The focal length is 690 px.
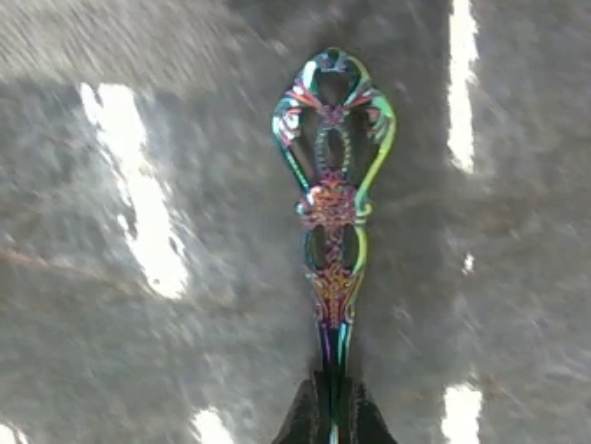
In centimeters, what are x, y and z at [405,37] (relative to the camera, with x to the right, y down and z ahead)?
(1.9, -3.0, 11.7)

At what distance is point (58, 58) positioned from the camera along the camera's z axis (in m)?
0.089

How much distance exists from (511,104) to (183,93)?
0.057 metres

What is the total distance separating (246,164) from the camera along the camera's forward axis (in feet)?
0.423

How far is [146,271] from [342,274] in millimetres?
40

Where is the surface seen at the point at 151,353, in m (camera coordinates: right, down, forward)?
(-0.031, 0.029, 0.149)

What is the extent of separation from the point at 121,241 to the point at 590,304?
9.6cm

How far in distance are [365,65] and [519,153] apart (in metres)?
0.033

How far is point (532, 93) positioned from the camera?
120mm

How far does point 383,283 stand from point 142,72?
0.224 feet

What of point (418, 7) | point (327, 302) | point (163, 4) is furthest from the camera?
point (327, 302)

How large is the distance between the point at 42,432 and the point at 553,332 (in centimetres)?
11.9

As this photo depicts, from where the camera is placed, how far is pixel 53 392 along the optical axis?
6.13 inches

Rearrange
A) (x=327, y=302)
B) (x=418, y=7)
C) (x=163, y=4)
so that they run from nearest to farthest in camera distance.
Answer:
(x=163, y=4), (x=418, y=7), (x=327, y=302)

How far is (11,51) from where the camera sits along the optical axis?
90mm

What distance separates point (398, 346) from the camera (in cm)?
14.5

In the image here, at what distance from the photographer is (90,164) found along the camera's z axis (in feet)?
0.430

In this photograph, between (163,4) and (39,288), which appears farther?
(39,288)

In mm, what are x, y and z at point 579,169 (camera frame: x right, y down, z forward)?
(53, -10, 125)

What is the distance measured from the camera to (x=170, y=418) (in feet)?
0.517

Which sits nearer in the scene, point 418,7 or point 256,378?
point 418,7

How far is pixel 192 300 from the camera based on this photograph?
14.3 centimetres

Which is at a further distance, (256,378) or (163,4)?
(256,378)
